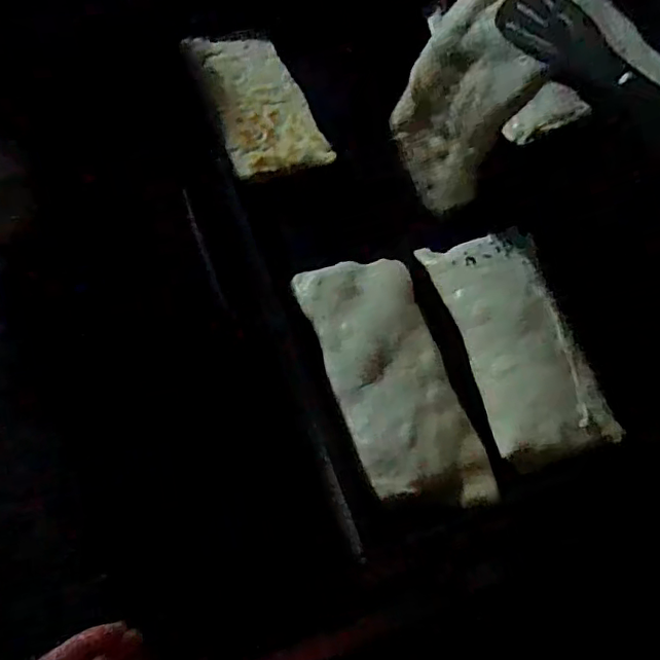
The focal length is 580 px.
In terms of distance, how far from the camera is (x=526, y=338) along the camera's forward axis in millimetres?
436

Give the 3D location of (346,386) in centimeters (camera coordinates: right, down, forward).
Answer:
(1.2, 3.9, 41.3)

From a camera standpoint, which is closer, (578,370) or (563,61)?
(563,61)

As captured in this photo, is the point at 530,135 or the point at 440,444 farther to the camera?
the point at 530,135

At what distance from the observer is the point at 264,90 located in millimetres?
531

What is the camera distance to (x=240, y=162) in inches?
19.01

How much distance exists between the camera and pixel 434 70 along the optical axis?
40.1cm

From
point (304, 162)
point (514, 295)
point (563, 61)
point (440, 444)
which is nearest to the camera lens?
point (563, 61)

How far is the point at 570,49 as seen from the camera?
347 millimetres

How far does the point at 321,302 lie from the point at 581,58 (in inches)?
8.94

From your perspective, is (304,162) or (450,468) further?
(304,162)

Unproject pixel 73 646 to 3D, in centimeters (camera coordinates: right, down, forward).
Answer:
(-14.1, 17.4, 31.7)

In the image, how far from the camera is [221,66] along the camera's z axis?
1.736ft

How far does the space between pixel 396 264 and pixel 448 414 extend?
12.9 cm

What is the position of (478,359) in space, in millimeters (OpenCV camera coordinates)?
(111, 22, 446)

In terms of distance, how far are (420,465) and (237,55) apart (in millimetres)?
406

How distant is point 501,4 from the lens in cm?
35.3

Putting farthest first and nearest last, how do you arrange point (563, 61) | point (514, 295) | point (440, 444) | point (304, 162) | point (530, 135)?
point (530, 135), point (304, 162), point (514, 295), point (440, 444), point (563, 61)

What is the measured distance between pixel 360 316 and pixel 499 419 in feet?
0.406

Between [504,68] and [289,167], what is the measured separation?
192 mm

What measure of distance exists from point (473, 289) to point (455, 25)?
186 mm

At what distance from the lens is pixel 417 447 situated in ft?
1.305

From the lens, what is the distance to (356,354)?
42.1 centimetres
